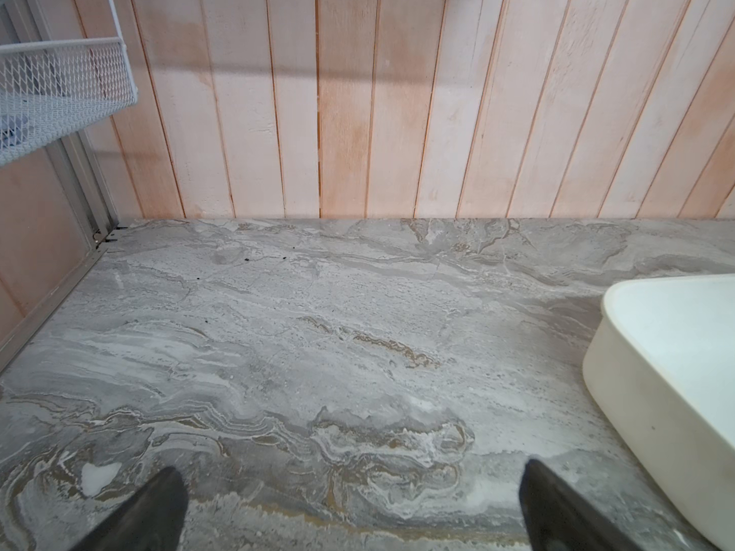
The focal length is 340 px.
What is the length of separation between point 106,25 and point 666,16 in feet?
1.975

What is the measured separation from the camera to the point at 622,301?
245 mm

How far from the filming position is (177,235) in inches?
15.17

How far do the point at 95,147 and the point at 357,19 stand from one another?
0.319m

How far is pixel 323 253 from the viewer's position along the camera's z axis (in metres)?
0.377

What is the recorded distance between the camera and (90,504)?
17.2 cm

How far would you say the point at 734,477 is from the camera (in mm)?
159

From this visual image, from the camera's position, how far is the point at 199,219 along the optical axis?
42.1 centimetres

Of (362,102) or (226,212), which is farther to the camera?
(226,212)

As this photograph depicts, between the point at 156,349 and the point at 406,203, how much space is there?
33.3cm

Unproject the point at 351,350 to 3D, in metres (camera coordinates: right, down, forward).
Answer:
(-0.014, 0.056, 0.271)

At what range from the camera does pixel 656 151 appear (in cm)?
48.8

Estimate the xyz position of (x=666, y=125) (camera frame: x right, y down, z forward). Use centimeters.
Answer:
(39.3, -18.5, 47.2)

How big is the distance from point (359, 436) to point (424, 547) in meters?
0.065

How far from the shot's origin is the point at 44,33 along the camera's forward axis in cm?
31.6

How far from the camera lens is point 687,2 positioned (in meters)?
0.408

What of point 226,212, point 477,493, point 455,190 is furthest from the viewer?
point 455,190

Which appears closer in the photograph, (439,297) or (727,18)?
(439,297)

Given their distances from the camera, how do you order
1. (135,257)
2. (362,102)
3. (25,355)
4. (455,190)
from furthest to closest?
(455,190), (362,102), (135,257), (25,355)

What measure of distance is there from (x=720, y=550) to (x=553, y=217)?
405 millimetres

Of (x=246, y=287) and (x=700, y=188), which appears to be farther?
(x=700, y=188)

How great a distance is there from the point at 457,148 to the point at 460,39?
4.33 inches

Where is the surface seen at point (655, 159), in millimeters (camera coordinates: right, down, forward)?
(397, -149, 493)
